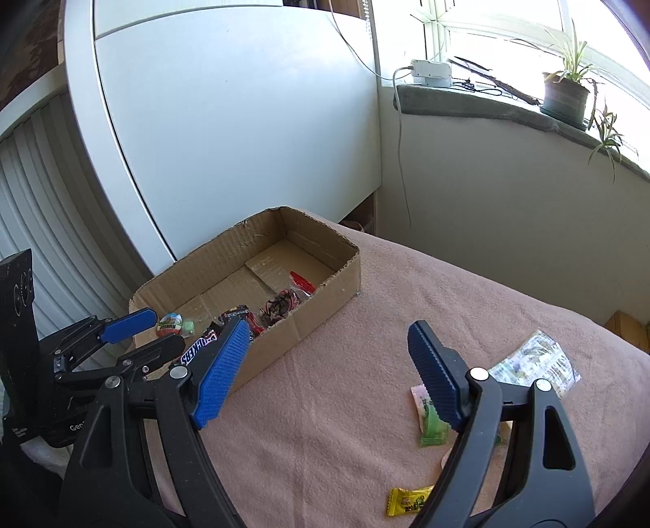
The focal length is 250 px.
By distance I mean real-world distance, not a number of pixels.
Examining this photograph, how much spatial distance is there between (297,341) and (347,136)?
0.479 m

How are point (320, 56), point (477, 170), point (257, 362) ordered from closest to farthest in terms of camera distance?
point (257, 362) → point (320, 56) → point (477, 170)

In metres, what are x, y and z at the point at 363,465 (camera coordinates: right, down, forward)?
(0.031, 0.175, 0.153)

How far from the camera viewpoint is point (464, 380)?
0.067 m

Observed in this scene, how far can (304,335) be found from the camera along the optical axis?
0.830 ft

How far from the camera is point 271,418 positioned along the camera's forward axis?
0.194 metres

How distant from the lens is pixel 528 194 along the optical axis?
0.454 m

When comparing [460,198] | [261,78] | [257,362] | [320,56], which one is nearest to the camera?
[257,362]

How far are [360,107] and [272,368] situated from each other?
0.584 m

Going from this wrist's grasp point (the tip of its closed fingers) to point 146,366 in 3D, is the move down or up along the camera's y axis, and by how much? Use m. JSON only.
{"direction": "down", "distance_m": 0.033}

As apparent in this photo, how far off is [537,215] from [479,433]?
2.180 feet

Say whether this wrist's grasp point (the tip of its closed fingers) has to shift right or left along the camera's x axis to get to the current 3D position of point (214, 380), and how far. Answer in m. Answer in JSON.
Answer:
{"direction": "left", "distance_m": 0.040}

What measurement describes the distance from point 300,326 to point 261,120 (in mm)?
315

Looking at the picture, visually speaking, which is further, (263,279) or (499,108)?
(499,108)

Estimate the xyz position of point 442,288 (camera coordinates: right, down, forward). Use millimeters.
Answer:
(143, 39, 282)

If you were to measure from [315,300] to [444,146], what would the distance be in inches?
21.50

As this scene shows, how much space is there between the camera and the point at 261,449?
17.0 cm

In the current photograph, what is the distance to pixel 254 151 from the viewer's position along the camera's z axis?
1.187 feet

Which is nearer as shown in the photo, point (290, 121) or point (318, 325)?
point (318, 325)

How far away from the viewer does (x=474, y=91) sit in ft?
1.668

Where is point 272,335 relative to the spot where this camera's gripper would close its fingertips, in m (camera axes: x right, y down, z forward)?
(-0.048, 0.033, 0.081)

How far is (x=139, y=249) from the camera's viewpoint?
10.02 inches

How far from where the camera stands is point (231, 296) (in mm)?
314

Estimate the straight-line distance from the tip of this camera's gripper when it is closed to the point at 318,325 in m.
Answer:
0.142

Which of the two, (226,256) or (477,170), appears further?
(477,170)

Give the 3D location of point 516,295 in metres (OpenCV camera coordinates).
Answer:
(0.246, 0.051, 0.252)

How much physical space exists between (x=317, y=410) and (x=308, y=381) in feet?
0.106
